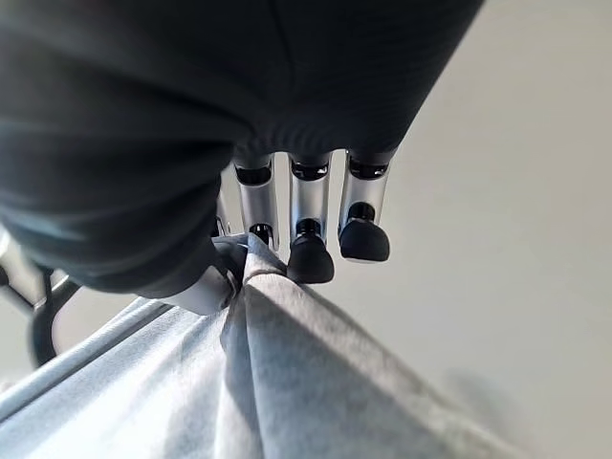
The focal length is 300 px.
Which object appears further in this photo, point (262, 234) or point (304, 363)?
point (262, 234)

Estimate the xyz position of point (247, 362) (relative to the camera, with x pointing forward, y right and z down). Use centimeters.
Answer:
(9.2, -1.3, 3.6)

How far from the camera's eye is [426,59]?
5.5cm

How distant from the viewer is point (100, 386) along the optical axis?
0.109 m

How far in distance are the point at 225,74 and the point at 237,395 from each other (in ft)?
0.262

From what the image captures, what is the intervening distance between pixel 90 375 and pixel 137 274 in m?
0.070

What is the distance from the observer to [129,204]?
2.26 inches

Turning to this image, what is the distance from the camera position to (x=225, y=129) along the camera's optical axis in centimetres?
6.1

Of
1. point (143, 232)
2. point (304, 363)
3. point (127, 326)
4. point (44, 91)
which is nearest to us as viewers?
point (44, 91)

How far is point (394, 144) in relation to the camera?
0.306 feet

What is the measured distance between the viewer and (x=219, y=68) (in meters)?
0.049

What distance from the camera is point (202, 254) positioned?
87mm

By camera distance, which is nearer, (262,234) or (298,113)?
(298,113)

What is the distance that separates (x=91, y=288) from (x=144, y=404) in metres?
0.047

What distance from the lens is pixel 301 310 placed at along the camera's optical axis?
0.325ft

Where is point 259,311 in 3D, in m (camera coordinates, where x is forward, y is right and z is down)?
(0.100, -0.011, 0.022)

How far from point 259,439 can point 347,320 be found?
0.042m

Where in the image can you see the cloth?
(288, 383)
